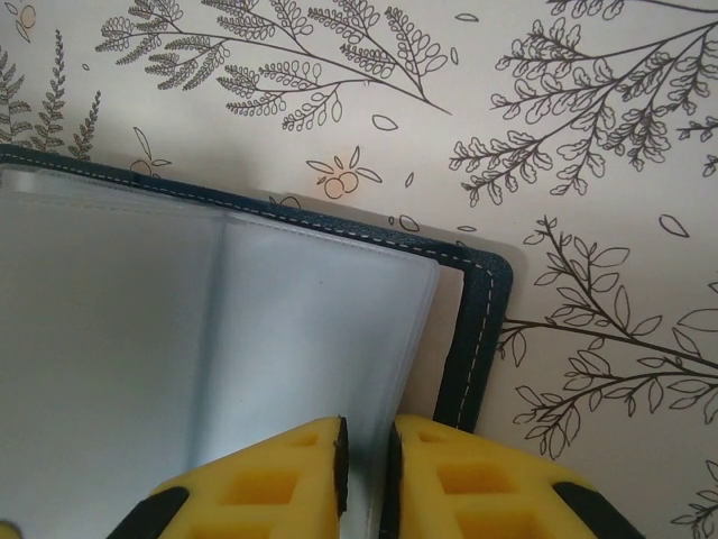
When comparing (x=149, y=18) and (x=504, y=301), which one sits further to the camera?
(x=149, y=18)

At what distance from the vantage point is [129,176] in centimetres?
12.8

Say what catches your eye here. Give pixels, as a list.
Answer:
- clear sleeves (281,337)

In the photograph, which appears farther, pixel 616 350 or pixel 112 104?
pixel 112 104

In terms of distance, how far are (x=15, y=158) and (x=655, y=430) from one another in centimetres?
19.8

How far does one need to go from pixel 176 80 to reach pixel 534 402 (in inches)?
4.83

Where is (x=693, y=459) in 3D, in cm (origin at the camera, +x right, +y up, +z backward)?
(6.1, -3.5, -8.0)

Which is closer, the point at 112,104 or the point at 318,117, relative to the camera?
the point at 318,117

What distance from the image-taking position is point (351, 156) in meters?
0.103

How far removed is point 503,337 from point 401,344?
0.021m

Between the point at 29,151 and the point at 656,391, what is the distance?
0.620ft

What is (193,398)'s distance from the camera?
11.1cm

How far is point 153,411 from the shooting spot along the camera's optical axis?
0.368 ft

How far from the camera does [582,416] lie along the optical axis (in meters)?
0.086

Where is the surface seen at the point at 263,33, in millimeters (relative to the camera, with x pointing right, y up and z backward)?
(-25, 60, -110)

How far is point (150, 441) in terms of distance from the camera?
0.372 feet

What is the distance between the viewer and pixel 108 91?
5.17 inches

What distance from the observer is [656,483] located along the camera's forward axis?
0.082 metres
